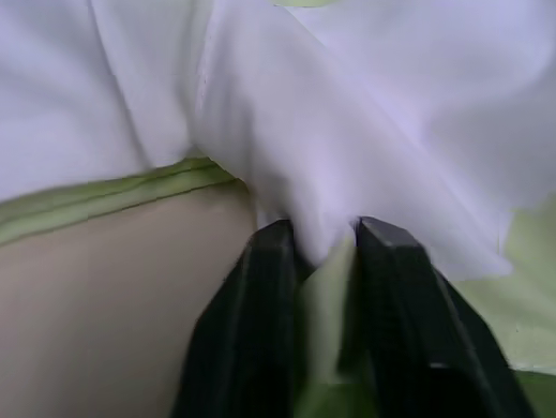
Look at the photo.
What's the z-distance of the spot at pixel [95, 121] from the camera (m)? Relative to the camera, the spot at pixel [95, 121] sits at a depth of 0.10 m.
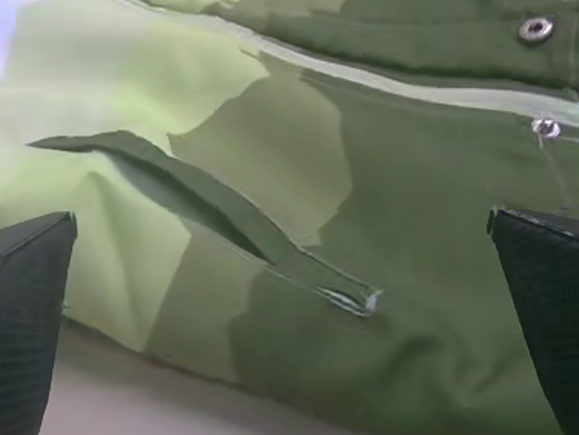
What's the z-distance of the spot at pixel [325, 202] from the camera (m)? Relative to the camera, the spot at pixel [325, 202] sits at a depth of 0.18 m.
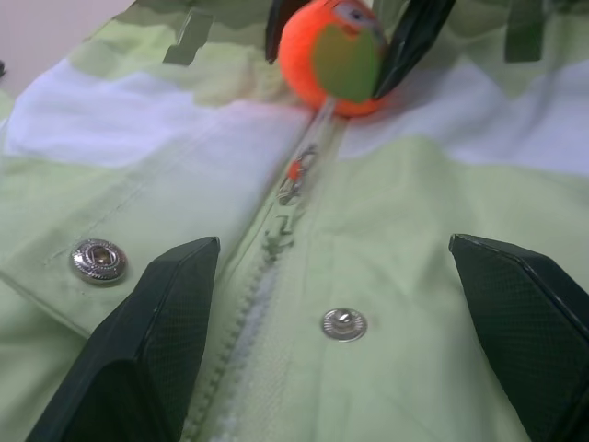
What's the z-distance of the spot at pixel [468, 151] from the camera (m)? Relative to the camera, the spot at pixel [468, 151] sits at a depth of 0.14 m.
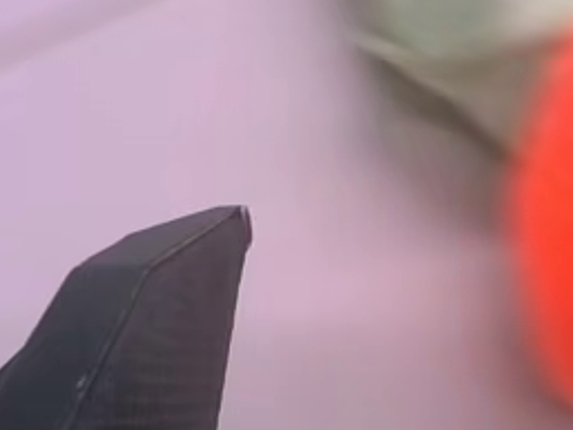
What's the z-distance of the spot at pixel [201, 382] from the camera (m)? Relative to the camera, the spot at pixel [201, 382] sits at a depth of 0.09 m.
